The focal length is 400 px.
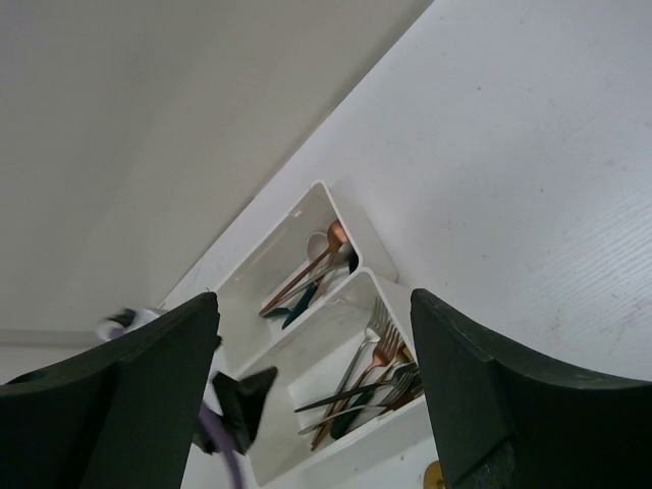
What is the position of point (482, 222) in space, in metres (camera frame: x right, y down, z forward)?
(0.168, -0.027, 0.437)

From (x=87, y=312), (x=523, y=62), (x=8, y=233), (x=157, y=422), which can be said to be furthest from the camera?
(x=87, y=312)

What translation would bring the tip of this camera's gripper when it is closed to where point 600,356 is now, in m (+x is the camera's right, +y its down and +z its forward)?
(0.238, 0.074, 0.191)

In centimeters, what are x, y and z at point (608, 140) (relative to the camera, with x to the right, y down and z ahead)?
(26.1, -10.0, 36.9)

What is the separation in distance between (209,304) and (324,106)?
0.561 m

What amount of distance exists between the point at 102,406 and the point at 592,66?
0.486m

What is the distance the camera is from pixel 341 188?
0.595 meters

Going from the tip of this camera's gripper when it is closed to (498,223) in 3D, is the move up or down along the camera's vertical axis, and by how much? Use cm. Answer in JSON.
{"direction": "up", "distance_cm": 4.4}

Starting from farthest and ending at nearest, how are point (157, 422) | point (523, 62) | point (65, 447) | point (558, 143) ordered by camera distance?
point (523, 62) → point (558, 143) → point (157, 422) → point (65, 447)

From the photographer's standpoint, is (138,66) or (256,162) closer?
(138,66)

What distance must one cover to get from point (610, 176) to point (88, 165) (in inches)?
25.47

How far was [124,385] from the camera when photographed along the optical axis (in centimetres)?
8.1

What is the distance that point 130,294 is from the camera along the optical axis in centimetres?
85.8

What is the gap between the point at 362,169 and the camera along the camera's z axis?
0.575m

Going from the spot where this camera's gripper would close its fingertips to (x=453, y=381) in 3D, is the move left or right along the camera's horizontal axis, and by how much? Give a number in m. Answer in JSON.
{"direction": "right", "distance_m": 0.036}

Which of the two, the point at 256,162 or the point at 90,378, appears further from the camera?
the point at 256,162

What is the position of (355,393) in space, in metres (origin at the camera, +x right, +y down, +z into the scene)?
(0.033, 0.176, 0.483)

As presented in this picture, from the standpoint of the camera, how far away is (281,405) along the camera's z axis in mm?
549

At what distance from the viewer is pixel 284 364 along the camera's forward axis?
1.752 feet

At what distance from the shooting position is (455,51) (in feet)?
1.657

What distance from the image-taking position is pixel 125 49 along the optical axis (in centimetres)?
47.5

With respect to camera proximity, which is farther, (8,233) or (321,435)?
(8,233)

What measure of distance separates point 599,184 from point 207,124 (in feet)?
1.643

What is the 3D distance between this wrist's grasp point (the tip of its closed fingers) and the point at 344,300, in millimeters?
308

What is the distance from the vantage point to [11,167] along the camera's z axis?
0.542 meters

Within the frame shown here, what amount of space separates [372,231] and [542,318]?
0.222 metres

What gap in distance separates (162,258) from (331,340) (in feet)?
1.466
